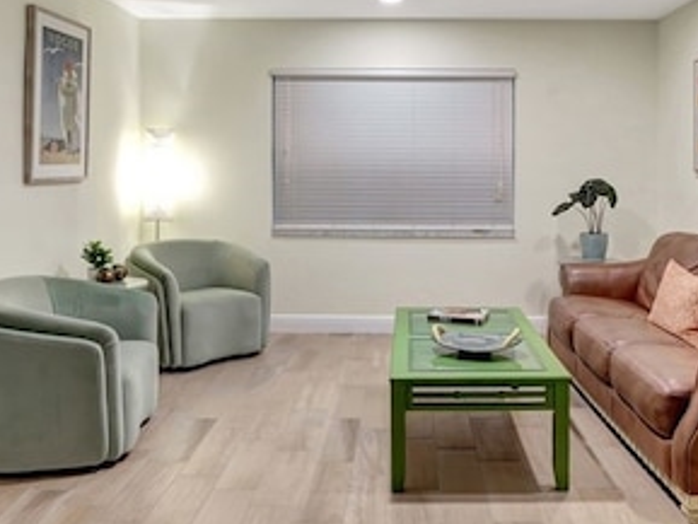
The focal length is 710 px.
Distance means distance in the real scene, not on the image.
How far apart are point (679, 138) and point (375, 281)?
254cm

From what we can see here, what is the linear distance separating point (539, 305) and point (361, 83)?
2.26m

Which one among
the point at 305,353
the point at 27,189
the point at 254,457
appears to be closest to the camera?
the point at 254,457

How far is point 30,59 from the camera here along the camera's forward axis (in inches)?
155

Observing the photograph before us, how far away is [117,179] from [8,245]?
1.52 metres

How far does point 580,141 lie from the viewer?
541cm

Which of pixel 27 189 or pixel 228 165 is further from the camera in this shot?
pixel 228 165

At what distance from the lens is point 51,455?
3.31 metres

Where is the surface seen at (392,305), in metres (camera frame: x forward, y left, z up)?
(5.72, -0.36, -0.32)

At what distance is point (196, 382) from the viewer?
4.62m

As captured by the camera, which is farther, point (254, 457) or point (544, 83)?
point (544, 83)

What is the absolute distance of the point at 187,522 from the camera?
2872mm

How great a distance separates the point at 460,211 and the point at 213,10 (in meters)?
2.42

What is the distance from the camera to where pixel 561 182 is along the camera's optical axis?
5.46 metres

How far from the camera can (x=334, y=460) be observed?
3.40 m

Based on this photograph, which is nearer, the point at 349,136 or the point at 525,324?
the point at 525,324

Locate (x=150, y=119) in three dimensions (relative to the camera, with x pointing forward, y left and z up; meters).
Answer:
(5.72, 1.56, 1.16)

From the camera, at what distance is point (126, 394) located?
344 centimetres

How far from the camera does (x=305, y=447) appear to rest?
11.7ft

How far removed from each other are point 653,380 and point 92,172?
373 cm

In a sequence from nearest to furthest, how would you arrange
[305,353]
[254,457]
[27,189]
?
[254,457] → [27,189] → [305,353]

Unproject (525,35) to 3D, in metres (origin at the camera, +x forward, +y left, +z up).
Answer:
(5.34, -1.40, 1.79)

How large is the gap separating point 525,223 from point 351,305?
5.00 ft
